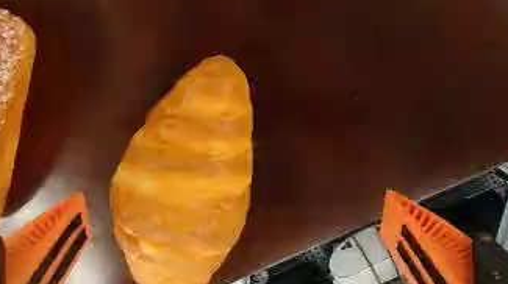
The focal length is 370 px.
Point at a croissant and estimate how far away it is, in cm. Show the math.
Pixel: (183, 173)
Edges: (130, 268), (250, 94)
Size in pixels = √((250 − 130)² + (268 − 94)²) = 211 px
True size ≈ 10.1 cm
Depth = focal length × true size / size in pixels = 370 × 10.1 / 211 = 17.7 cm
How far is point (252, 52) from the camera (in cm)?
18.3
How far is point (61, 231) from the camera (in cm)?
15.2
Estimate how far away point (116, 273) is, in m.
0.229
